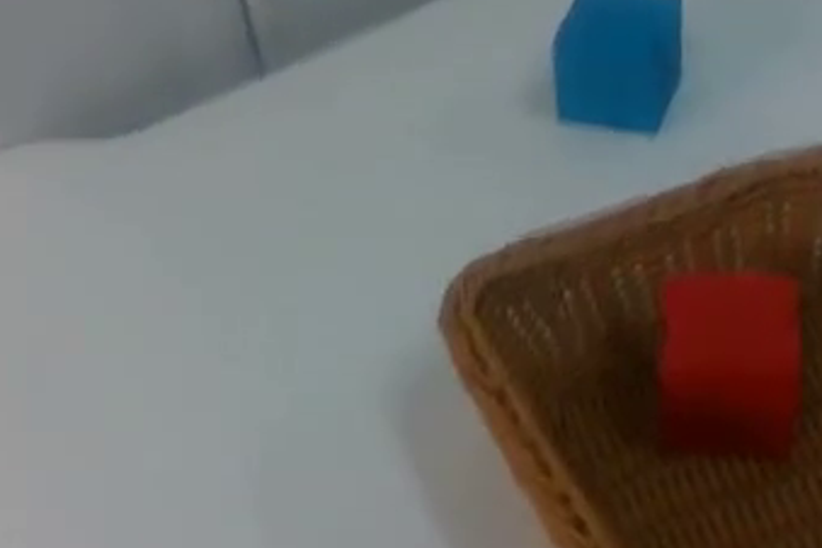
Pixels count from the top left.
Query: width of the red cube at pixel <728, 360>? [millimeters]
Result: Maybe 50 millimeters.
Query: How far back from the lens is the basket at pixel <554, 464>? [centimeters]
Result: Roughly 49.6 centimeters.
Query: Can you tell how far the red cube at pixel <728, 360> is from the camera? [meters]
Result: Somewhere near 0.525 meters.
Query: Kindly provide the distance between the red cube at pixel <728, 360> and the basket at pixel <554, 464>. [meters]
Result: It comes to 0.077 meters.
